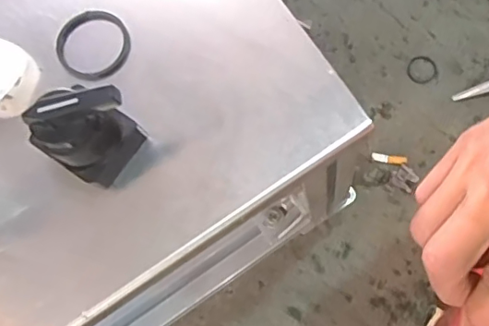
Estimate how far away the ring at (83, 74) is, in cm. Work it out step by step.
Endpoints: (55, 46), (131, 46)
Real size ≈ 3.6 cm
Apparent size = 131 − 55 = 76 px
Focal length ≈ 540 px
Depth = focal length × real size / apparent size = 540 × 3.6 / 76 = 25.6 cm
